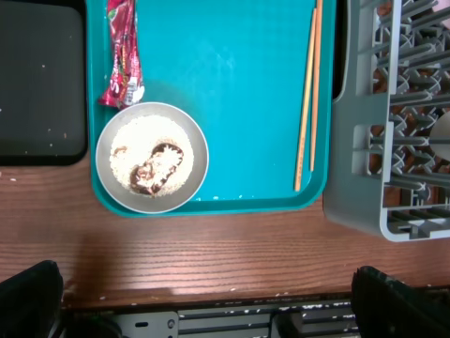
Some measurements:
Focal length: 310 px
What horizontal-and-vertical displacement aligns the gripper with the red wrapper near <125, 92>, in cm? Round it. Say it as you would aloud.
nine centimetres to the left / zero centimetres up
Please find the distance between the bowl near <145, 205> and the gripper's fingertips. I need it in cm. Round it. Say it as you would aloud.
twenty-six centimetres
how far forward along the tool axis is the red wrapper near <125, 92> relative to the finger tips
I need it in cm. Round it. Say it as you would aloud.
twenty-five centimetres
